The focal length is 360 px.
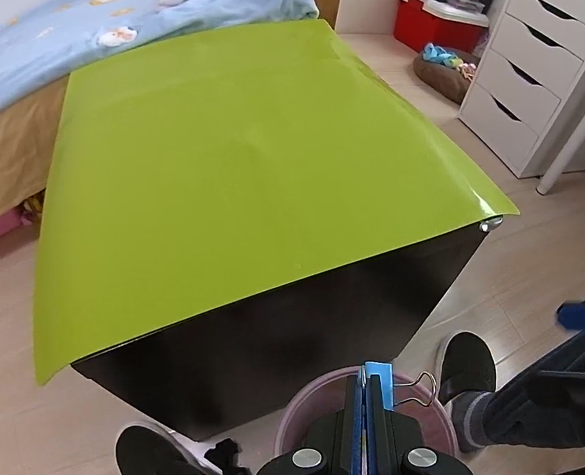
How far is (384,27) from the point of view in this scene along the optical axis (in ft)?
5.61

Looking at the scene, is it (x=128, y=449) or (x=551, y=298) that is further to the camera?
(x=551, y=298)

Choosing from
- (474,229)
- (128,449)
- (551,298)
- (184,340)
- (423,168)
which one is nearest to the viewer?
(184,340)

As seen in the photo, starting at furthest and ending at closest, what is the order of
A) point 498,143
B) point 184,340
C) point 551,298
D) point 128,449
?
point 498,143, point 551,298, point 128,449, point 184,340

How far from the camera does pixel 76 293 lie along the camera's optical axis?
0.24 meters

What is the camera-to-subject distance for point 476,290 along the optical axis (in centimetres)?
70.0

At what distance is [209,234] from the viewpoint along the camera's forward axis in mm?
277

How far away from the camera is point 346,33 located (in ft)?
5.61

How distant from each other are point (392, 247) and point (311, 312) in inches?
3.50

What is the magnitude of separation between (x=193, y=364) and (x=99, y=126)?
0.32 m

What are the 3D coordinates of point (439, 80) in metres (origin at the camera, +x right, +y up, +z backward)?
(0.556, 0.669, -1.274)

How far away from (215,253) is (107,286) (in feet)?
0.29

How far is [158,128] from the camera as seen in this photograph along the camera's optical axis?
0.37m

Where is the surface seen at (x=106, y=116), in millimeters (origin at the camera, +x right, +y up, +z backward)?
(-247, 165, -402)

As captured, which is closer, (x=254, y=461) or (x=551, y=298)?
(x=254, y=461)

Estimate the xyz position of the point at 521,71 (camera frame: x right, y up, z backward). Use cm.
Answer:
(65.7, 55.3, -84.8)

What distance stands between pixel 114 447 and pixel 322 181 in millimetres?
550

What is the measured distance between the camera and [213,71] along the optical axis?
0.47 metres

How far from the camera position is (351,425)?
0.09 metres

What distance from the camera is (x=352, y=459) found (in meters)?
0.07

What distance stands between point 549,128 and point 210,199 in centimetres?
99.3

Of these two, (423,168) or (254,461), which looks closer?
(423,168)

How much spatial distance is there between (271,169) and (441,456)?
0.29 m
